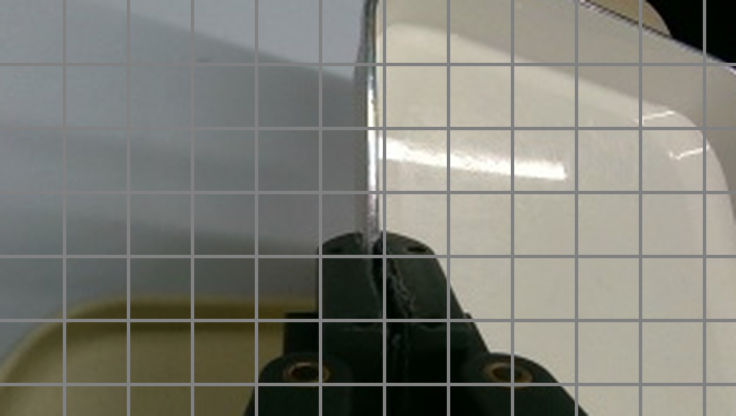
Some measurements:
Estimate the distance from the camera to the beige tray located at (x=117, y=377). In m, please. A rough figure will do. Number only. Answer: 0.14
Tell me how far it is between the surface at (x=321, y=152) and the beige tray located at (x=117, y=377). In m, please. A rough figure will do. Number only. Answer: 0.11
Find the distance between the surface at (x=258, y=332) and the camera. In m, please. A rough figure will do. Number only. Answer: 0.17
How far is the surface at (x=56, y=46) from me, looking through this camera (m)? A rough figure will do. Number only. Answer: 0.18
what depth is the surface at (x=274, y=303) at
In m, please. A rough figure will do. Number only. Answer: 0.17
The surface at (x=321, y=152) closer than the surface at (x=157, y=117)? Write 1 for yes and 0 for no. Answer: 0
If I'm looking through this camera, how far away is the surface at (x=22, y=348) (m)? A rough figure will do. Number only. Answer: 0.13
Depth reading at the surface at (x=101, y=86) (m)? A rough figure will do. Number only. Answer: 0.18
